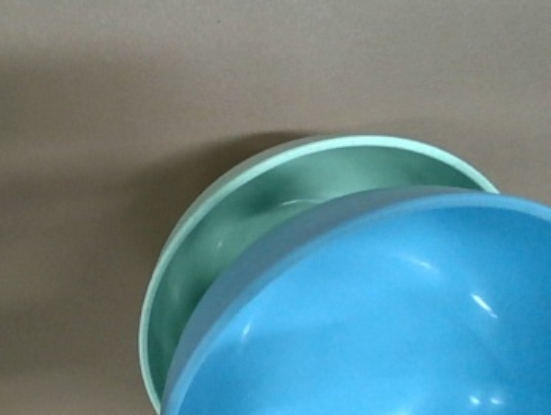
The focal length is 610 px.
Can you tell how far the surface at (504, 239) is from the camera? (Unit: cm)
Around 16.1 cm.
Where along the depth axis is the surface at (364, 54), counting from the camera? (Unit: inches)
Around 9.1 in.
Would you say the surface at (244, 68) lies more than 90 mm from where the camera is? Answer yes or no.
Yes.
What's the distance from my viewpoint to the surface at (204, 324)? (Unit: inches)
Estimated at 5.5 in.
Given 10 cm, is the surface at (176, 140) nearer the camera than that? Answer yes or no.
No.
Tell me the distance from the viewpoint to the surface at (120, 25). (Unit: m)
Depth: 0.207 m.
